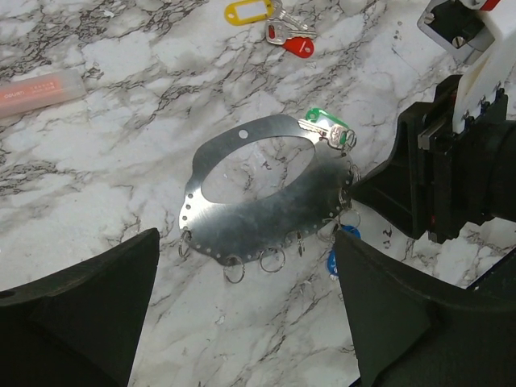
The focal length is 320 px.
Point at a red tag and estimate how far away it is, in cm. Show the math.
Location: (301, 47)
Edges: (288, 39), (313, 52)
Span in pixels = sqrt((313 - 288)^2 + (52 - 39)^2) = 28 px
Real span ≈ 2.8 cm
Distance from the camera = focal length * real span / span in pixels = 320 * 2.8 / 28 = 32.0 cm
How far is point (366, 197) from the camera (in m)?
0.277
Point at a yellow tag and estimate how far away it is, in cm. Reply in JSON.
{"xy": [243, 12], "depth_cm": 30.4}
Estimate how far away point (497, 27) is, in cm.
14.7
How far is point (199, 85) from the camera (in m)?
0.288
